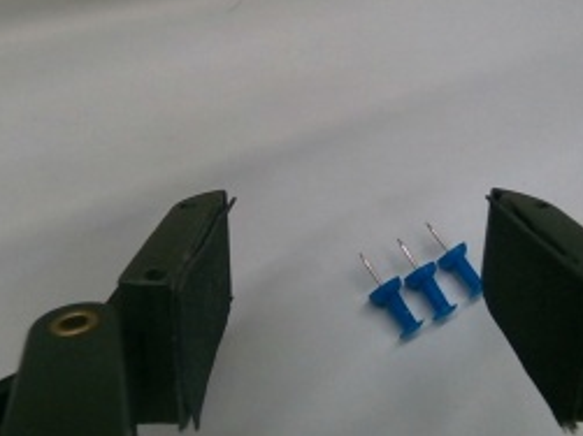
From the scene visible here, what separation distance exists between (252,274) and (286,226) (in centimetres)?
1.7

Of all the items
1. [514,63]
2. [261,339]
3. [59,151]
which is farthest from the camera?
[514,63]

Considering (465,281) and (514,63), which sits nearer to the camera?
(465,281)

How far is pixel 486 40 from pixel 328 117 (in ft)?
0.276

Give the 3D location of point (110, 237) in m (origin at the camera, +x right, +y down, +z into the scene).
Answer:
(-0.045, 0.005, 0.126)

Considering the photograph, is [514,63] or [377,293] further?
[514,63]

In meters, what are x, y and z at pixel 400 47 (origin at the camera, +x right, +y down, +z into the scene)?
(0.041, -0.064, 0.185)

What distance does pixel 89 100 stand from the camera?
15.0 centimetres

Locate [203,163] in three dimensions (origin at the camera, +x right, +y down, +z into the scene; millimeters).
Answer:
(-25, -15, 143)

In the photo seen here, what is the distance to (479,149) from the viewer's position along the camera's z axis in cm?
16.1

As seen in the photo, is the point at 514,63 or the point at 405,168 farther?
the point at 514,63

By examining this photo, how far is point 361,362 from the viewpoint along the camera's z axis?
0.385 ft

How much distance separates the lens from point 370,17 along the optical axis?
7.58 inches

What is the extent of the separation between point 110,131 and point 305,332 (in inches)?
3.14

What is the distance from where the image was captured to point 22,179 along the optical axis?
13.2 cm

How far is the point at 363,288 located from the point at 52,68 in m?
0.115

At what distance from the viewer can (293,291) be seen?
12.5 cm

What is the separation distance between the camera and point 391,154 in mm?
154

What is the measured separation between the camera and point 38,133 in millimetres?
141

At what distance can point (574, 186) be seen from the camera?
0.518ft

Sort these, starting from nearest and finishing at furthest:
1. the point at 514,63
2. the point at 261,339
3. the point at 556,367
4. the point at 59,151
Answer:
the point at 556,367 → the point at 261,339 → the point at 59,151 → the point at 514,63

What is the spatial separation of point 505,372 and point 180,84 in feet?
0.404
